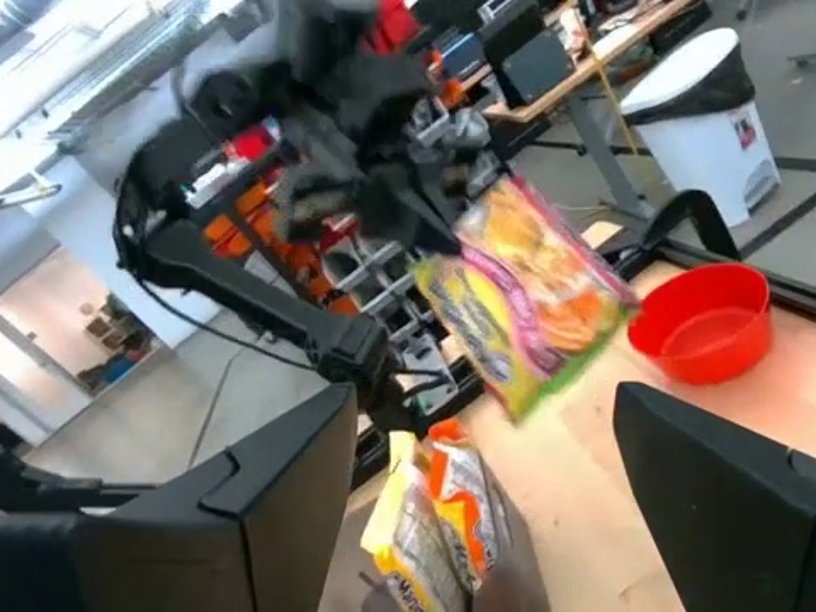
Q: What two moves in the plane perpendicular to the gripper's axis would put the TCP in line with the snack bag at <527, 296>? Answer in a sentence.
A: It's 0.049 m right and 0.058 m down in the gripper's frame.
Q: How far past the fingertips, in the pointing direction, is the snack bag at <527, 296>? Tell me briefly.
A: Estimated 0.230 m.
